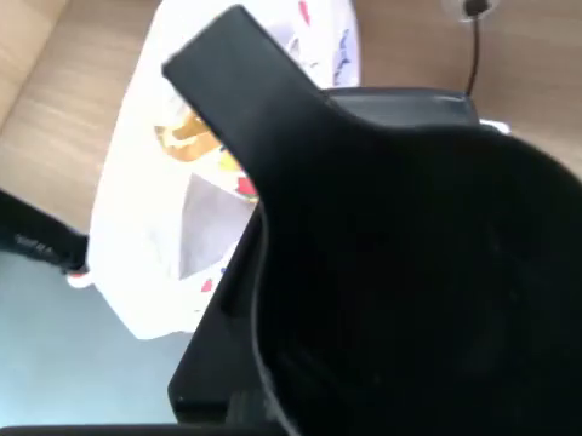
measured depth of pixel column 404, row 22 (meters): 0.406
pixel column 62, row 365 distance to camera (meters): 1.301
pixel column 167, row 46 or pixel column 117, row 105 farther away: pixel column 117, row 105
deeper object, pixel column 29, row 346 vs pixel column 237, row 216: pixel column 29, row 346
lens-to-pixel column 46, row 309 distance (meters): 1.398
